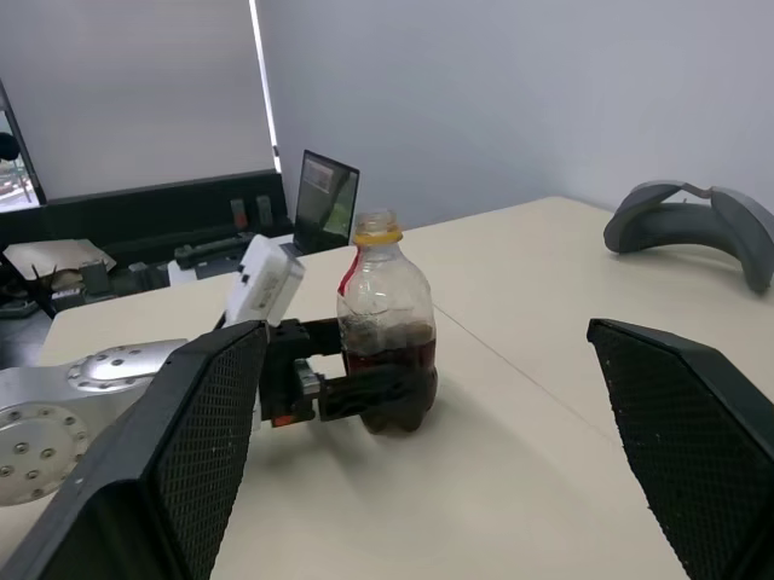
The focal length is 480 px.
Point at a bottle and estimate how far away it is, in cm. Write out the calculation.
Position in the image: (385, 302)
Edge pixels: (340, 328), (433, 316)
Apparent span = √((433 - 340)² + (328 - 316)²) = 94 px
True span ≈ 6.1 cm
Depth = focal length · true span / apparent span = 480 · 6.1 / 94 = 31.1 cm
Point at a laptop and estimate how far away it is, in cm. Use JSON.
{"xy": [329, 181], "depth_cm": 93.1}
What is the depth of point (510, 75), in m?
0.844
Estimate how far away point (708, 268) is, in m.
0.547
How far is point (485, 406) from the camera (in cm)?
36.4
